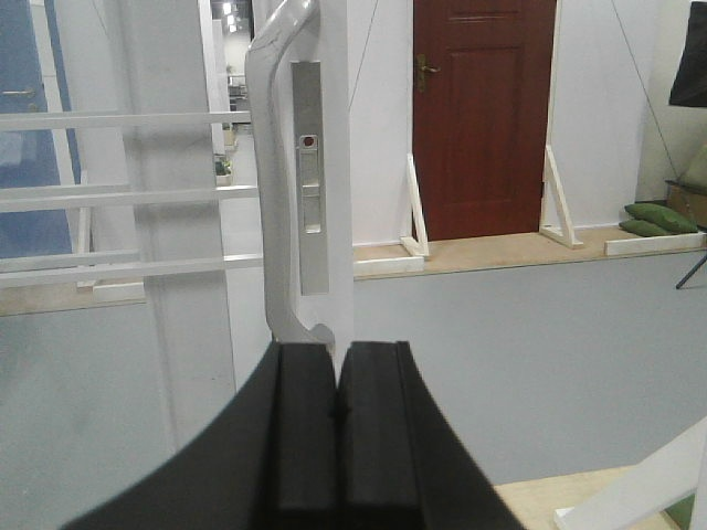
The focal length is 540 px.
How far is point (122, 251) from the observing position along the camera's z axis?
48.9 cm

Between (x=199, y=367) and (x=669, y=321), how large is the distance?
7.565 ft

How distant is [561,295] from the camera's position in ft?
8.42

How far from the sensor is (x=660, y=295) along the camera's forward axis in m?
2.52

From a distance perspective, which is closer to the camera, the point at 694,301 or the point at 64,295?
the point at 64,295

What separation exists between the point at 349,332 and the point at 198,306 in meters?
0.15

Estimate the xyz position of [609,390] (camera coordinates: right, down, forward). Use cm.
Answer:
(87.9, 48.9, 179.9)

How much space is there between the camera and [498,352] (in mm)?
2066

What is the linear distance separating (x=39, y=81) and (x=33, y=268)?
167 mm

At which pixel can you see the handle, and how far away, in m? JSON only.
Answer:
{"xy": [270, 167], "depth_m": 0.495}

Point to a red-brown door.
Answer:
(481, 116)

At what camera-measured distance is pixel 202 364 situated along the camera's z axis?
525 mm

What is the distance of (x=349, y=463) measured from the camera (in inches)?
3.06

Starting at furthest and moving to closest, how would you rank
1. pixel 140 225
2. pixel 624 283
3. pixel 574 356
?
pixel 624 283 → pixel 574 356 → pixel 140 225

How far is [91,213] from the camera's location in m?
0.49

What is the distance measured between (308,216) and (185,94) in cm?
15.3

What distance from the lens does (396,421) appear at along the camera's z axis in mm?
86

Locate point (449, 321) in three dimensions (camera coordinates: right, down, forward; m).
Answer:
(0.462, 0.345, 2.328)
